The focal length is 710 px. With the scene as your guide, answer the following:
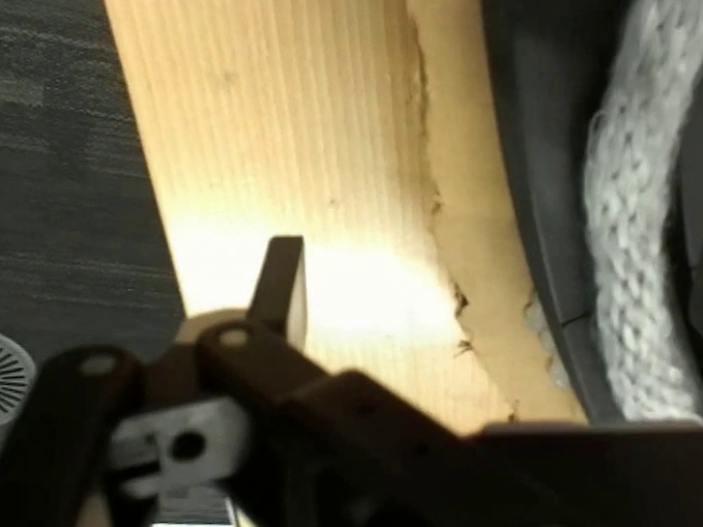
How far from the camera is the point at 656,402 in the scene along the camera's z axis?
0.653 ft

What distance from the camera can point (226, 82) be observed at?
0.22m

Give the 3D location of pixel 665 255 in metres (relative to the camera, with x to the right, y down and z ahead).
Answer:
(0.080, -0.002, 0.177)

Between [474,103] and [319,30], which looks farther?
[319,30]

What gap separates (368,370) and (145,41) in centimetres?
14.9

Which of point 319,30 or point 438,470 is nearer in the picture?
point 438,470

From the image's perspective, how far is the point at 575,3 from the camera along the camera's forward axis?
145 mm

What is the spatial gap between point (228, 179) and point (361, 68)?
0.06m

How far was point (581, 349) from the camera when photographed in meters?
0.19

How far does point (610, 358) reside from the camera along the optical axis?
0.633 ft

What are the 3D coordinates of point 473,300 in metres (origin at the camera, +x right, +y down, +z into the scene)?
(0.035, 0.011, 0.203)

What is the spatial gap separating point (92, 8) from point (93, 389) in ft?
3.41

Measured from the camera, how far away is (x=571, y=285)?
181 mm

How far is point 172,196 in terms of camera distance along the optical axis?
0.764 ft

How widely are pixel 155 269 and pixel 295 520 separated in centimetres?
120.0

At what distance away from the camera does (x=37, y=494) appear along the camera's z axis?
0.275ft

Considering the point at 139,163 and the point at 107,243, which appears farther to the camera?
the point at 107,243
